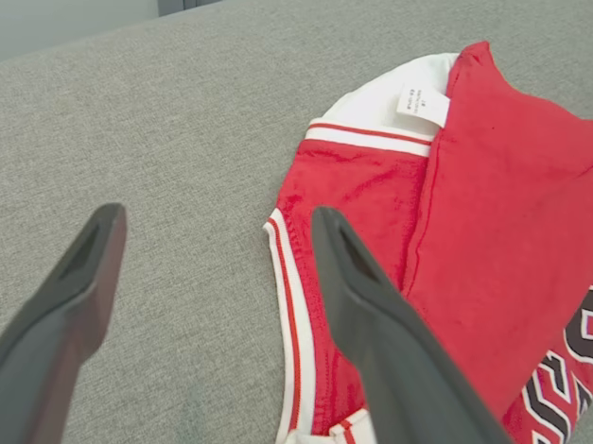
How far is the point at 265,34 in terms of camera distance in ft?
1.307

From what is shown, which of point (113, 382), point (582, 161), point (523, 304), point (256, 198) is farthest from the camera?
point (582, 161)

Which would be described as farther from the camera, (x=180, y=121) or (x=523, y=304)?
(x=180, y=121)

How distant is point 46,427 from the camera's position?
0.063m

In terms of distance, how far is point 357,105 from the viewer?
1.085ft

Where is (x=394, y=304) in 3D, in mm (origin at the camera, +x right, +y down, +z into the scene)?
(16, 14, 84)

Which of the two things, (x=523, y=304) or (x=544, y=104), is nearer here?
(x=523, y=304)

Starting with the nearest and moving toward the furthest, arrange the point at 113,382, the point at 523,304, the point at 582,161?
the point at 113,382, the point at 523,304, the point at 582,161

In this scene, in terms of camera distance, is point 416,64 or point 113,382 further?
point 416,64

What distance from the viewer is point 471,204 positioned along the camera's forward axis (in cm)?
30.5

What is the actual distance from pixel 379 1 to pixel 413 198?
0.818 feet

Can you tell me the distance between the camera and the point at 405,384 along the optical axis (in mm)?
74

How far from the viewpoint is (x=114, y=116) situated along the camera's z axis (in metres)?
0.315

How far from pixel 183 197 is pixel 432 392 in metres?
0.235

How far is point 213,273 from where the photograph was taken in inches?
10.31

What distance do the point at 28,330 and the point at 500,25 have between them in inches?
18.98

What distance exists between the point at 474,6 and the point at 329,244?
45.2cm

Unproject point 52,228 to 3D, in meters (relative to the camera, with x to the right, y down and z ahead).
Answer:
(-0.147, 0.004, 0.259)

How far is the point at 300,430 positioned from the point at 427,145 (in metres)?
0.194

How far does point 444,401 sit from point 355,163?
9.71 inches

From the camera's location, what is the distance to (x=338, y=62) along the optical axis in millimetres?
383

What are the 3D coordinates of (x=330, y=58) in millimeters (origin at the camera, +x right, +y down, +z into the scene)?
(27, -135, 385)

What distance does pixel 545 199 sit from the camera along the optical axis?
0.307 metres
